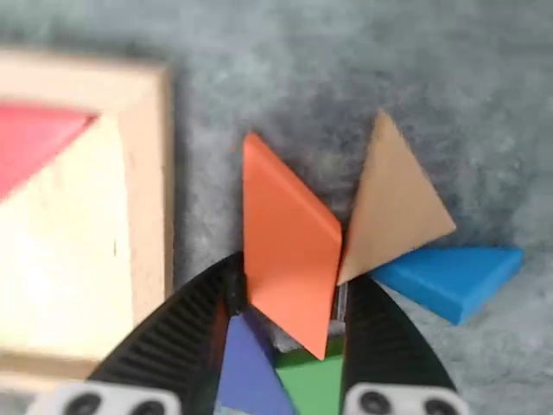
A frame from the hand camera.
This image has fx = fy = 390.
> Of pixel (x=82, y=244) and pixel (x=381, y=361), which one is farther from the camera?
pixel (x=82, y=244)
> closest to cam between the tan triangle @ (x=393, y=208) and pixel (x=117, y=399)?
pixel (x=117, y=399)
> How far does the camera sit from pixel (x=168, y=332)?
around 3.5 inches
